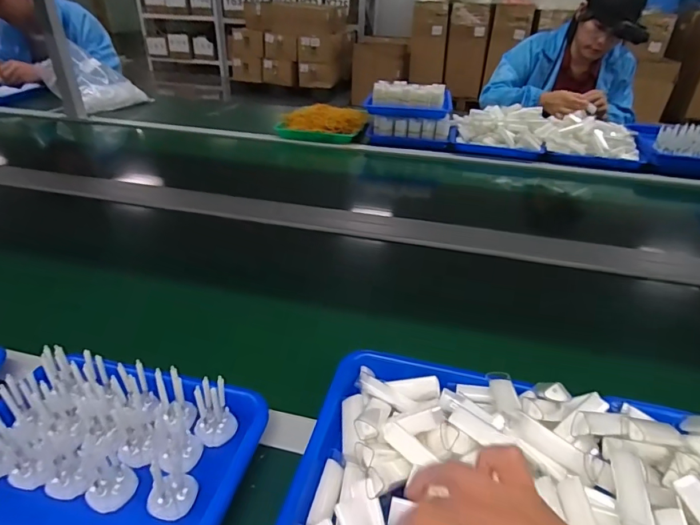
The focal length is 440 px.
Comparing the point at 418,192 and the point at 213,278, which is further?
the point at 213,278

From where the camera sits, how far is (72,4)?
1682 mm

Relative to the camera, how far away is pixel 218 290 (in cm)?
238.4

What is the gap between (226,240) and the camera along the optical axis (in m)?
2.37

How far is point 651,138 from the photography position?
1.14 meters

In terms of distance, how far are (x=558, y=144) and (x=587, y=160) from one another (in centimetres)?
8.2

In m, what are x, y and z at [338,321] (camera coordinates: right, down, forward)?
(-0.074, 0.391, 2.907)

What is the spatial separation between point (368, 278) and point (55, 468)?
8.520 ft

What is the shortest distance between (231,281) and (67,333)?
2.829ft

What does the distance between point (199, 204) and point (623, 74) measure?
80.32 inches

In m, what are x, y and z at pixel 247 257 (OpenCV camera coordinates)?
(-0.584, -0.028, 2.476)

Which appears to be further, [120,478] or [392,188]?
[392,188]

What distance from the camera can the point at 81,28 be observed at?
1.69m

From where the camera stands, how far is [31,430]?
14.85 inches

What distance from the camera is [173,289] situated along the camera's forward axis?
216.6 cm

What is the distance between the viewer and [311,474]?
364mm

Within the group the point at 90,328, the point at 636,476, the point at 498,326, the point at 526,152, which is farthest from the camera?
the point at 498,326

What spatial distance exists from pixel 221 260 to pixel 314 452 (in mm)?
2135

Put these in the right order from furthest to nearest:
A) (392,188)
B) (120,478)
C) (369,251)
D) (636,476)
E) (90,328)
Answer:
(369,251)
(90,328)
(392,188)
(120,478)
(636,476)

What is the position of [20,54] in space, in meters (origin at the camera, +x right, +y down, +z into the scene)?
(-1.295, -0.818, 1.714)

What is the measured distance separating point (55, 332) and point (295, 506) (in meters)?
1.68

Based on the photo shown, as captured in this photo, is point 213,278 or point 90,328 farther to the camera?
point 213,278

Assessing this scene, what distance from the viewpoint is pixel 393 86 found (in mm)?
1191
